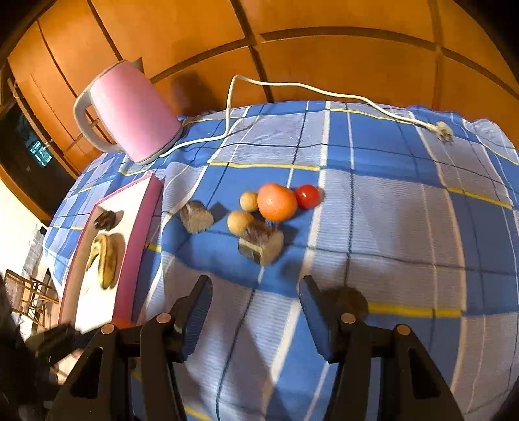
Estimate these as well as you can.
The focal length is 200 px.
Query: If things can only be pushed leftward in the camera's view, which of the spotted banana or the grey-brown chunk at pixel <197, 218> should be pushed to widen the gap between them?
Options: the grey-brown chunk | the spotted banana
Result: the spotted banana
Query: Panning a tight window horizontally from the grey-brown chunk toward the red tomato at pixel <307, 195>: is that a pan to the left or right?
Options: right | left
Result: right
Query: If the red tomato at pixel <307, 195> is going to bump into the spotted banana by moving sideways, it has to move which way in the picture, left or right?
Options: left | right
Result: left
